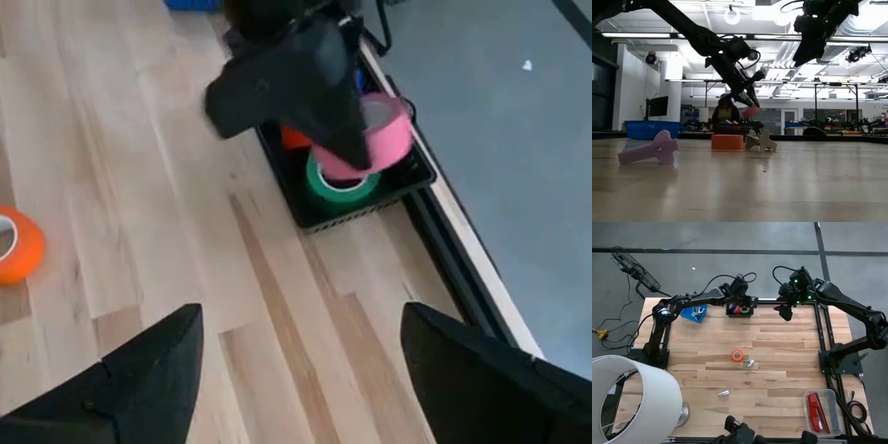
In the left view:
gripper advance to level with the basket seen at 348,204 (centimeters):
24.6
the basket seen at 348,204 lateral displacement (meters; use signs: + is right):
0.055
